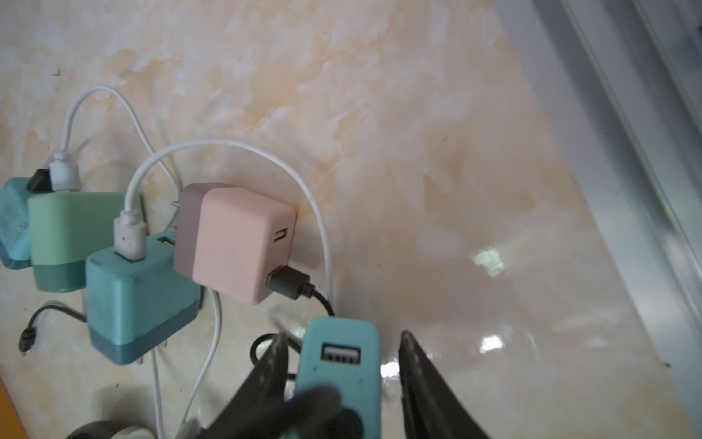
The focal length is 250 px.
A ruler laid along the black plug at (289,281) would read about 0.020 m.
